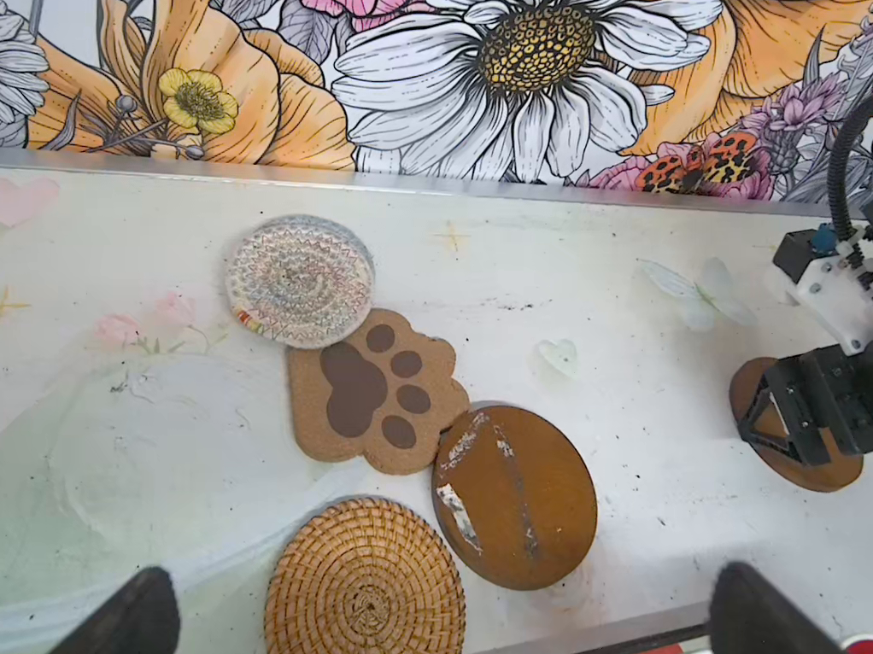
[request] What's the distance between the gripper's fingertips and the paw coaster near column 379, row 397 in cm? Format: JSON
[reply] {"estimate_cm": 30.4}
[request] in the cam frame, jaws up or down toward the rattan coaster near column 362, row 615
Format: JSON
[reply] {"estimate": "down"}
[request] To get my fingers lined up with the rattan coaster near column 362, row 615, which way and how far do I move sideways in cm? Format: JSON Use signs: + is right.
[reply] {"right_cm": -4.3}
[request] how far r the fingers from the grey-white woven round
I need it in cm. Format: JSON
[reply] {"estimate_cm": 36.0}
[request] Project the fingertip-to-rattan coaster near column 362, row 615 vector onto the approach axis: how long is it in cm? Format: JSON
[reply] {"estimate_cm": 14.0}
